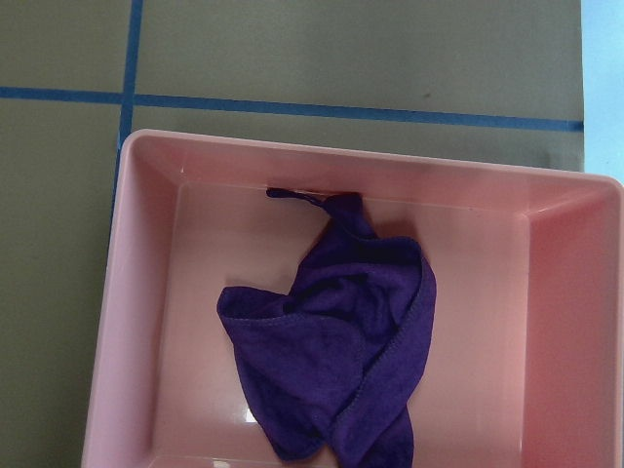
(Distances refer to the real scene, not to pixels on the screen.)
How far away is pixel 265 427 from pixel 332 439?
2.11 inches

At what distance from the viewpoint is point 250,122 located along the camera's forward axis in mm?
391

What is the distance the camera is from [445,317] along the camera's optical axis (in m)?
0.379

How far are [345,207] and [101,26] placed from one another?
0.873 ft

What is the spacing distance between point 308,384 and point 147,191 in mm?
186

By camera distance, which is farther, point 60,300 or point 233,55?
point 233,55

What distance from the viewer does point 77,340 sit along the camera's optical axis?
368 millimetres

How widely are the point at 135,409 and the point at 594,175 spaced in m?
0.357

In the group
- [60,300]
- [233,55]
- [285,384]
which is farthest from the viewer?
[233,55]

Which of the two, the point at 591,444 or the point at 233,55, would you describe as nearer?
the point at 591,444

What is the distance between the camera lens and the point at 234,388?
1.200 ft

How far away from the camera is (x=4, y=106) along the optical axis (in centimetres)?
38.3

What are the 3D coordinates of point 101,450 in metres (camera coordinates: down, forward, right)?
(0.136, 0.279, -0.131)

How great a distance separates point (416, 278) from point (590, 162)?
0.200 metres

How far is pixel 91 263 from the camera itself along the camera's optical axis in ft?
1.227

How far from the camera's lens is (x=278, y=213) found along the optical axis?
0.381 meters

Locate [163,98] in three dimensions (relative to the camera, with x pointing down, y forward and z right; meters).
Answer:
(-0.116, 0.390, -0.130)

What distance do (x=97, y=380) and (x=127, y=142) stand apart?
0.476 feet

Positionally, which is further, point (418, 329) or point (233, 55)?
point (233, 55)

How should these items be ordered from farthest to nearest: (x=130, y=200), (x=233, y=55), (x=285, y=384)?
1. (x=233, y=55)
2. (x=285, y=384)
3. (x=130, y=200)

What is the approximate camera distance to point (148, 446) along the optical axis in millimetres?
356

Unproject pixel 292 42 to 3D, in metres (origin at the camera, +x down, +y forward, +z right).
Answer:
(-0.169, 0.400, -0.019)

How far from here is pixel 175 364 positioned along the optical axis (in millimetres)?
366
